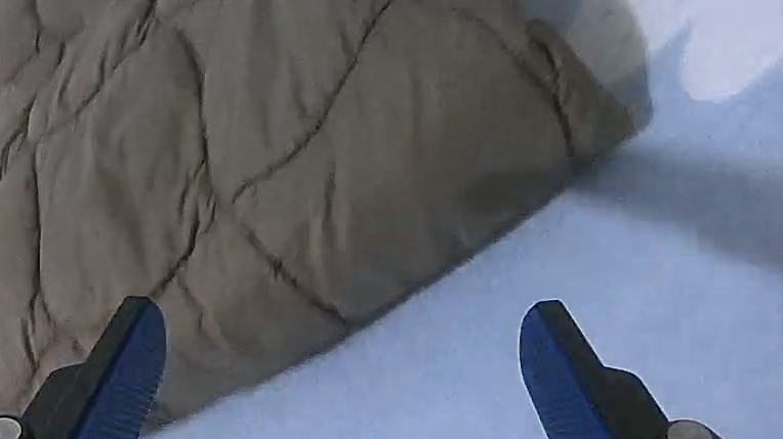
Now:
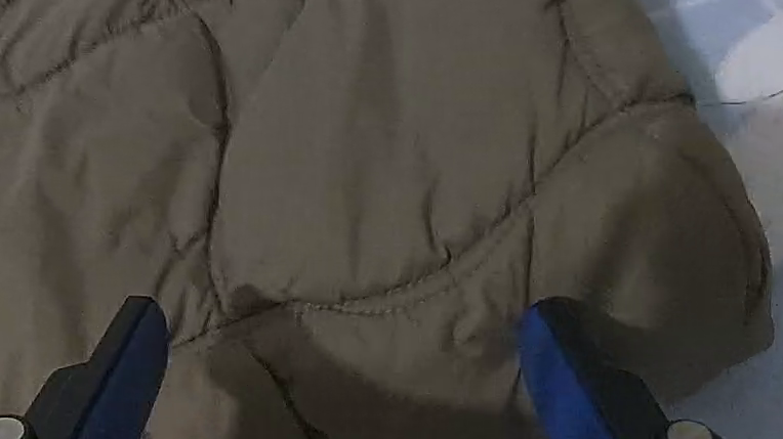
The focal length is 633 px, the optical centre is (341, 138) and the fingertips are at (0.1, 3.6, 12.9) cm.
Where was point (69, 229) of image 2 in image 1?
[123, 187]
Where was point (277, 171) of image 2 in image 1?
[228, 104]
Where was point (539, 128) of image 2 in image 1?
[345, 24]
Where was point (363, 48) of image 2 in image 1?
[255, 10]
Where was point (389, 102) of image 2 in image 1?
[273, 41]
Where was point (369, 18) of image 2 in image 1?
out of view
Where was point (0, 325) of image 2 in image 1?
[93, 261]
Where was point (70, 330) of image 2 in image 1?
[136, 249]
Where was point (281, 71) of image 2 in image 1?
[219, 43]
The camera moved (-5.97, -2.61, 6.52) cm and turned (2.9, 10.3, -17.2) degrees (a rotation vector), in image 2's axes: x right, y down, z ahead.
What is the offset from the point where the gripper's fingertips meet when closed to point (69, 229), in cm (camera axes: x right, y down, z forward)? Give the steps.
In image 1: (123, 187)
Lens distortion: too large to triangulate
Depth by eye ≈ 16.2 cm
Right of the camera ≈ -7.5 cm
Down from the camera ≈ 2.5 cm
From the fingertips = (right, down, depth) − fingertips = (-7.5, 2.5, 16.2) − (0.1, 3.6, 12.9) = (-7.6, -1.1, 3.3) cm
Is that point where the fingertips would close? no
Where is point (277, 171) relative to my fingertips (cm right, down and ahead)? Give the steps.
In image 1: (228, 104)
Lens distortion: small
With the camera's turn undone = (228, 104) rotated by (-2.9, -10.3, 17.2) degrees = (119, 84)
Disparity in x = 119 − 277 = -158 px
Pixels from centre = 119 − 341 = -222 px
Depth = (focal length × move right − pixels from centre × move ahead) / disparity = (633 × (-5.97) − (-222) × 6.52) / (-158) = (-3779.01 − (-1447.44)) / (-158) = -2331.57 / (-158) = 14.8 cm
Right of the camera = (x − centre x) × depth / focal length = (277 − 341) × 14.8 / 633 = -1.5 cm
Down from the camera = (y − centre y) × depth / focal length = (171 − 138) × 14.8 / 633 = 0.8 cm
From the fingertips = (right, down, depth) − fingertips = (-1.5, 0.8, 14.8) − (0.1, 3.6, 12.9) = (-1.6, -2.8, 1.9) cm
Is that point where the fingertips would close? no
